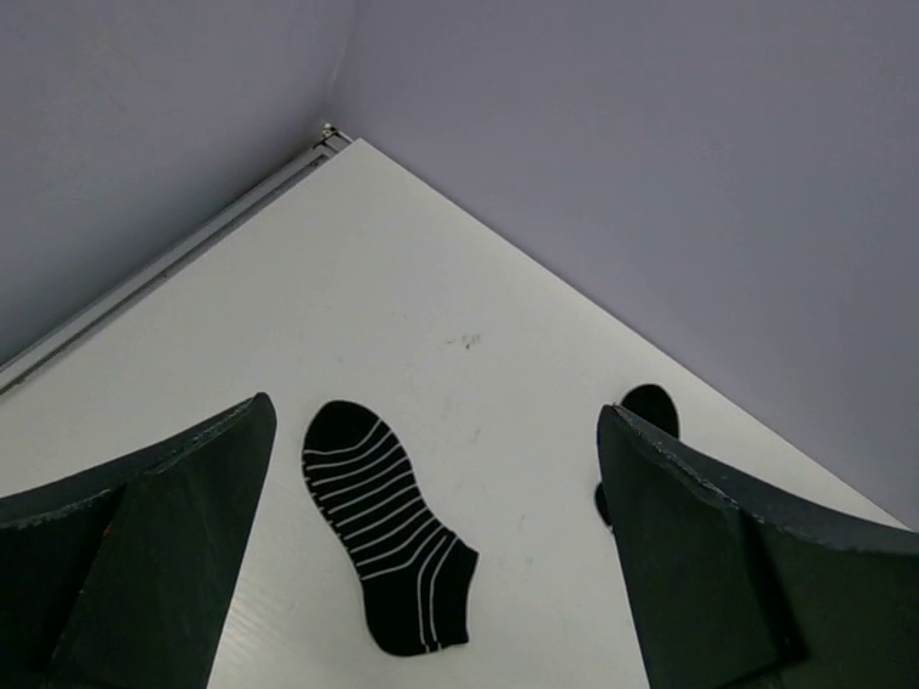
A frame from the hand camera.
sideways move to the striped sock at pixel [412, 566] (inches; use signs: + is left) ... 1.2
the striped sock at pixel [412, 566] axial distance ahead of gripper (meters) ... 0.063
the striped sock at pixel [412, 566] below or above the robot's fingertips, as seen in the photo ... below
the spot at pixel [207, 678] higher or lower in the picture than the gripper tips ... lower
